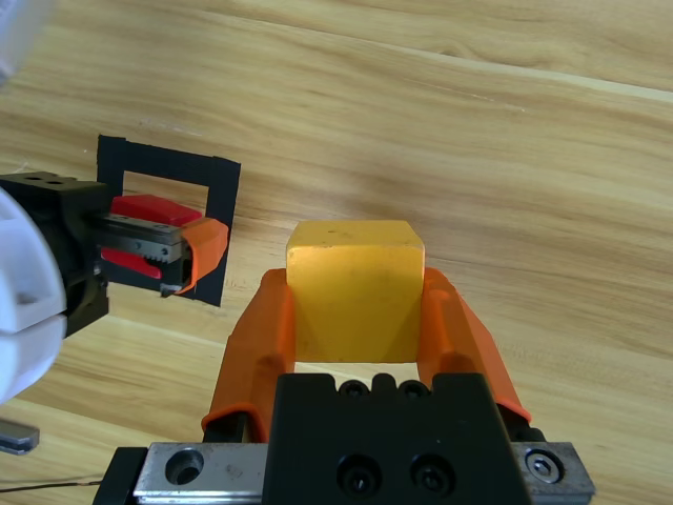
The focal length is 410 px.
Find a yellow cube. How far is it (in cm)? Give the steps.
Position in the image: (353, 270)
Endpoints: (292, 291), (421, 291)
Apparent size = 421 - 292 = 129 px
True size ~ 3.9 cm
Distance from the camera = focal length * true size / apparent size = 410 * 3.9 / 129 = 12.4 cm
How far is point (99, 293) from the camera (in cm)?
18.8
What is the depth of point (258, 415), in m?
0.087
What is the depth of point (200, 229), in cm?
21.2
